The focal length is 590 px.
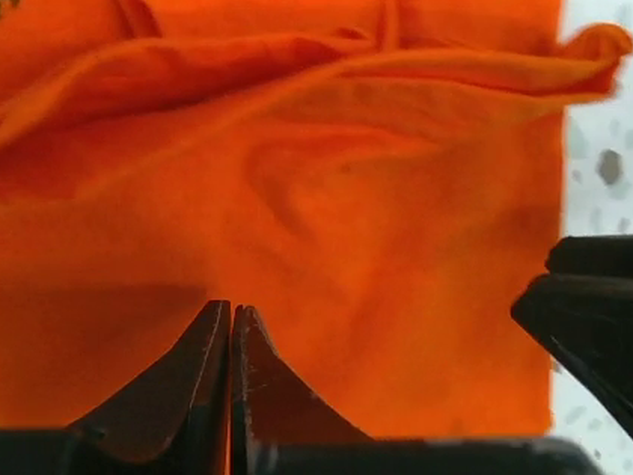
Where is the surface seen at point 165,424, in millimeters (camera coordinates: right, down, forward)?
(-20, 24, 75)

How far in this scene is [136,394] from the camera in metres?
0.087

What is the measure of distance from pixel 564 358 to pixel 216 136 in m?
0.103

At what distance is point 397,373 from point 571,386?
0.148 metres

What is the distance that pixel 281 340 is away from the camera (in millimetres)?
182

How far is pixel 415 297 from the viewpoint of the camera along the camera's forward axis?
0.679ft

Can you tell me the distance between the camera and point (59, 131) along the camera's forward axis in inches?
5.23

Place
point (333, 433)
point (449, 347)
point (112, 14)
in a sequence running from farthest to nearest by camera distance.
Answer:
point (449, 347)
point (112, 14)
point (333, 433)

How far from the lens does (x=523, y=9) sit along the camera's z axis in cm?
20.6

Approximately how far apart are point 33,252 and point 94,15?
2.33 inches

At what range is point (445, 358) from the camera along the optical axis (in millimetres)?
220

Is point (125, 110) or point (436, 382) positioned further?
point (436, 382)

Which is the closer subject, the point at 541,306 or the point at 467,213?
the point at 541,306

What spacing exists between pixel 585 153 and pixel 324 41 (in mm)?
165

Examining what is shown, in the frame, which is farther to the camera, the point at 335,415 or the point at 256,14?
the point at 256,14

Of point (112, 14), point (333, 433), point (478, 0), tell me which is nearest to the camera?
point (333, 433)

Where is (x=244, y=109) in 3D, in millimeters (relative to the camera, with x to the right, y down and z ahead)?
(-18, -32, 147)

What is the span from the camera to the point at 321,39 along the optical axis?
152 mm

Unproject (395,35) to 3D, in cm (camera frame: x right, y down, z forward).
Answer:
(2.3, -6.1, 17.6)

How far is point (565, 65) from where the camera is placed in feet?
0.641

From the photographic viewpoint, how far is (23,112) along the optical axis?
0.123 metres

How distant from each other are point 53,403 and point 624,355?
0.465 feet

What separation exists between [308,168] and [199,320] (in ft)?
0.200
